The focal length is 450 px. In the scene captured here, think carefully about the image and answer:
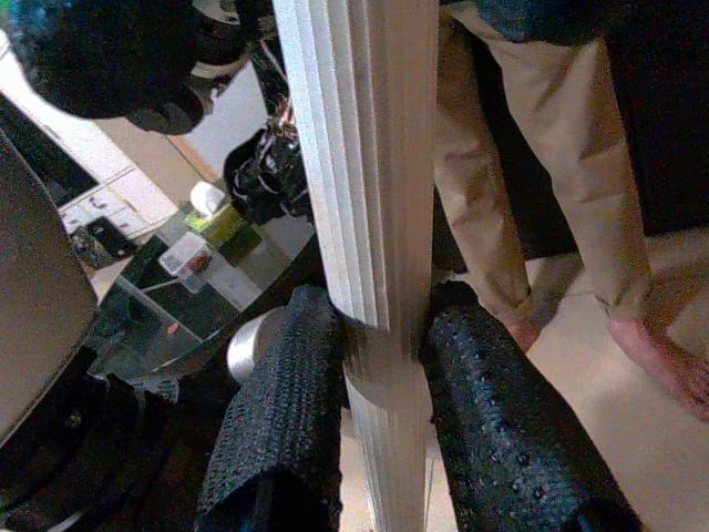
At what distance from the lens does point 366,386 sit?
102 mm

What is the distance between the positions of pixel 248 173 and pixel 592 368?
2.781 ft

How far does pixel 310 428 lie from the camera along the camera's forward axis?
0.202ft

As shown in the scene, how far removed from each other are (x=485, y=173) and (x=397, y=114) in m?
0.694

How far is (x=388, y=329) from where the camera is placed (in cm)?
8.8

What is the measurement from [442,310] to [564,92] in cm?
61.6

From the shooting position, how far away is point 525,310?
0.877 metres

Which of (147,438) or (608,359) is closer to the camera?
(147,438)

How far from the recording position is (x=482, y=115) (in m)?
0.680

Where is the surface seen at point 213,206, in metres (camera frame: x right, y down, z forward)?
(-0.327, -0.121, 1.037)

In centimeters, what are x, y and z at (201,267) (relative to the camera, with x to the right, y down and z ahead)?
(-35.3, 2.1, 103.1)

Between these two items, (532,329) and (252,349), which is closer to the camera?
(252,349)

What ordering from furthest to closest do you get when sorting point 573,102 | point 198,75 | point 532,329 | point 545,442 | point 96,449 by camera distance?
point 532,329 > point 573,102 > point 198,75 > point 96,449 > point 545,442

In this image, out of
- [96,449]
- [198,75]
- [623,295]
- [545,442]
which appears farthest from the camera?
[623,295]

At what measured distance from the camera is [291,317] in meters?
0.086

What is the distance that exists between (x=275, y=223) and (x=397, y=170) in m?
1.025

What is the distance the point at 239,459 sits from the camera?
5.8 centimetres

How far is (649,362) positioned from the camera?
73.7 centimetres

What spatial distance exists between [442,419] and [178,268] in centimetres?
102.8

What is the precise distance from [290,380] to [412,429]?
6.2cm

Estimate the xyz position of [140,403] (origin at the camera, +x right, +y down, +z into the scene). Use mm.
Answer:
(-104, 71, 215)

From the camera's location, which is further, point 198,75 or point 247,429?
point 198,75

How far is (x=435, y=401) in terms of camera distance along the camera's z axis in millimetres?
76
